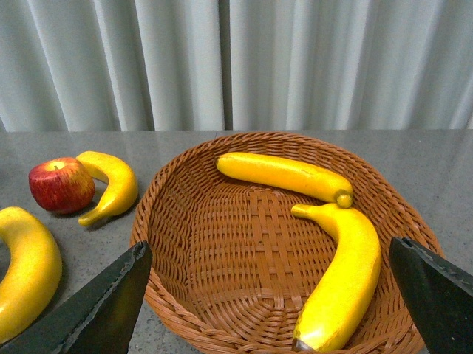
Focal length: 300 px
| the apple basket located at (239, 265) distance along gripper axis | 0.130 meters |
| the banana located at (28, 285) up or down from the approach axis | down |
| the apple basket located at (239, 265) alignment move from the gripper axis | left 0.006 meters; down 0.145 meters |
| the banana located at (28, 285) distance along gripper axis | 0.086 meters |
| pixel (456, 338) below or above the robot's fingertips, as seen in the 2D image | below |
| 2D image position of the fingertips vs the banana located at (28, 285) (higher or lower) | higher |
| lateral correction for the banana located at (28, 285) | left |
